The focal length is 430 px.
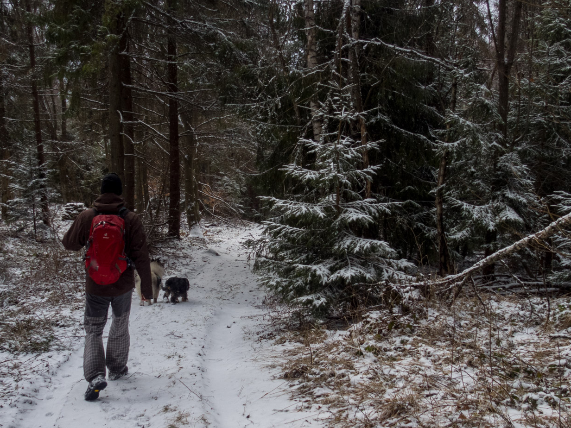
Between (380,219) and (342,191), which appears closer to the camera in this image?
(342,191)

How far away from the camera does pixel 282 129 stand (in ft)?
35.4

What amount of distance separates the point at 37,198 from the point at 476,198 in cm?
1432

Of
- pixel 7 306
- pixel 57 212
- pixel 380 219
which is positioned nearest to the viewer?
pixel 7 306

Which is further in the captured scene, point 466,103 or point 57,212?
point 57,212

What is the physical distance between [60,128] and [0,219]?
11.9m

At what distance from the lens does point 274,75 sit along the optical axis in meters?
11.1

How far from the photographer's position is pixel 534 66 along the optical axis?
38.1ft

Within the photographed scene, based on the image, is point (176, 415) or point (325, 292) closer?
point (176, 415)

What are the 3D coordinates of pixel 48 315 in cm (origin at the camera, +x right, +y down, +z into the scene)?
(-409, 178, 756)

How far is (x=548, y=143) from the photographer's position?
36.1ft

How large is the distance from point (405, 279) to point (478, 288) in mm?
2387

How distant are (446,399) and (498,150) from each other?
26.1 ft

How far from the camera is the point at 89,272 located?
4.63 m

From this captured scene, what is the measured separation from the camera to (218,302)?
10034mm

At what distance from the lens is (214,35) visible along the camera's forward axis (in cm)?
1225

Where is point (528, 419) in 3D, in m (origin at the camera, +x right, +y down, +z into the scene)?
(2.02, 1.71, 3.36)

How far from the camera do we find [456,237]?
32.2 ft

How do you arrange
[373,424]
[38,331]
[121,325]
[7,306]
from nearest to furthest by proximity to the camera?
[373,424] → [121,325] → [38,331] → [7,306]

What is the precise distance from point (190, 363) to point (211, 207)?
20270 millimetres

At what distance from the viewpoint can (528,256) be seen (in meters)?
11.0

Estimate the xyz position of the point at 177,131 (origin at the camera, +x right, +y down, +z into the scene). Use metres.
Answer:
(-3.81, -2.90, 15.76)

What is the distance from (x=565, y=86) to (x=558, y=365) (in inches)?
339
